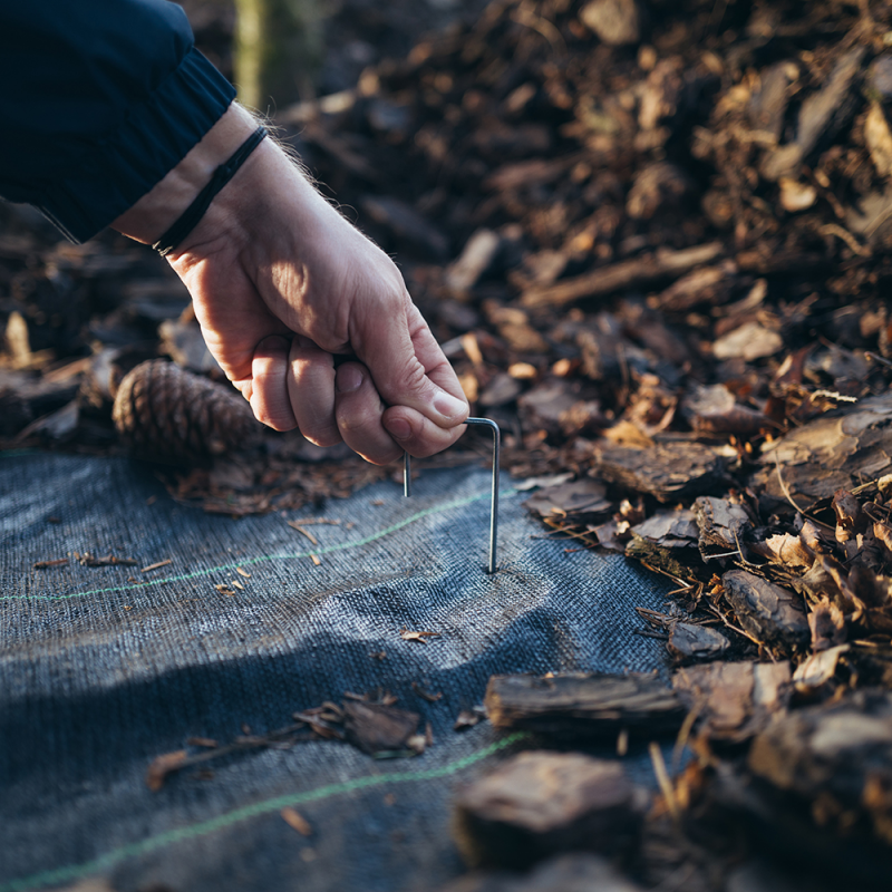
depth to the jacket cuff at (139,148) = 12 in.
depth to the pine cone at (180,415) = 17 in.
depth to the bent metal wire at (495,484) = 13 in.
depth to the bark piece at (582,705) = 10 in.
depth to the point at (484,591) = 13 in.
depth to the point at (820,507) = 14 in.
